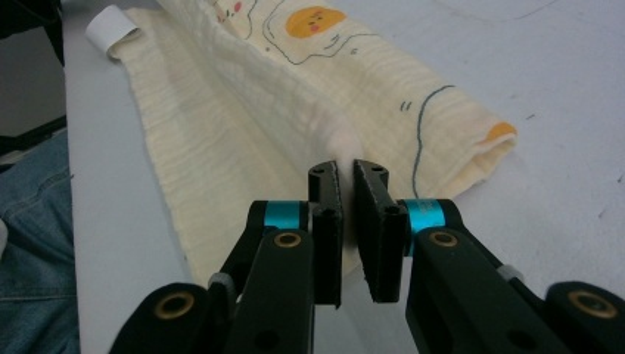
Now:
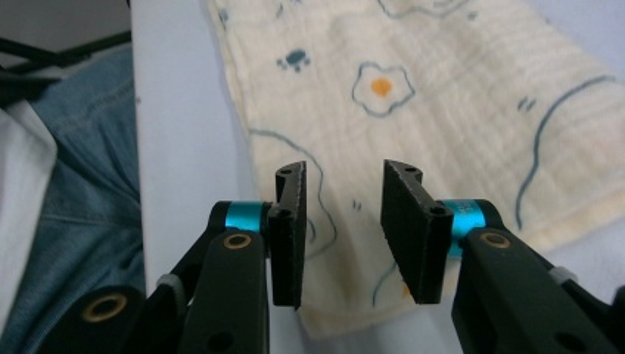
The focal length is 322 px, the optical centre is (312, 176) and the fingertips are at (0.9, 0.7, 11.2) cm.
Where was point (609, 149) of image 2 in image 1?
[465, 125]
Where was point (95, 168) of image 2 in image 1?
[48, 245]
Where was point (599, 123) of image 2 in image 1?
[457, 109]
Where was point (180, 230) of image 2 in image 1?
[112, 286]
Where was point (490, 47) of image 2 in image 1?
[372, 71]
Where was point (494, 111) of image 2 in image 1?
[385, 117]
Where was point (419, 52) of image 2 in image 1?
[324, 87]
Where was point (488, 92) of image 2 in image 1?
[377, 104]
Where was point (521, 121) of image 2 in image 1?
[404, 119]
